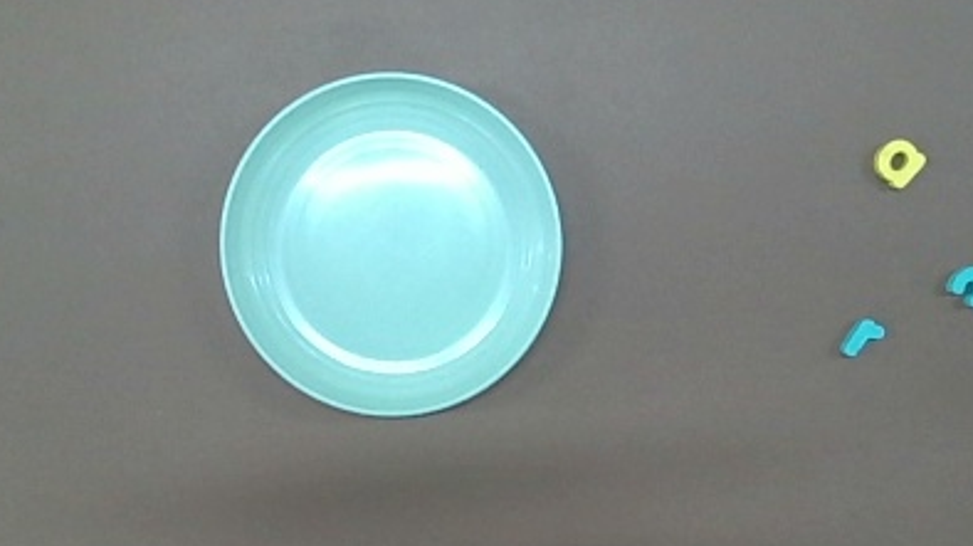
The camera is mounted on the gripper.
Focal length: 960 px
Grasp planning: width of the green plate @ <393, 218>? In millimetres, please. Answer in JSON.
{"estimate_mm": 197}
